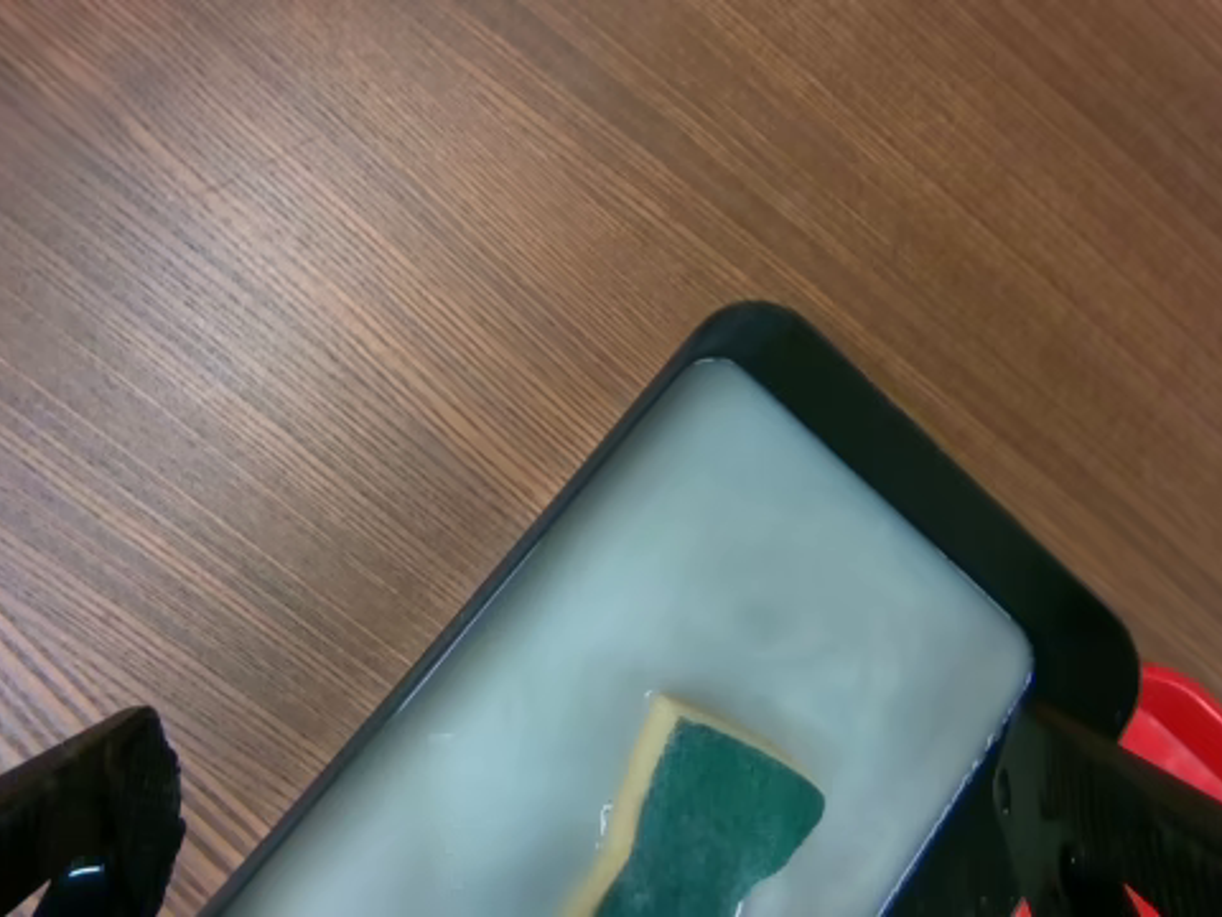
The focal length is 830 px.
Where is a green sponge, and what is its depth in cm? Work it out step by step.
Pixel: (716, 811)
Opposite edges: (614, 805), (774, 872)
Size in the image = √((774 - 614)² + (872 - 805)²) = 173 px
Physical size ≈ 5.1 cm
Depth = focal length · physical size / size in the image = 830 · 5.1 / 173 = 24.5 cm
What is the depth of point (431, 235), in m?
0.28
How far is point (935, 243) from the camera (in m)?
0.32
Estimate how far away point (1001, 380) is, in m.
0.32
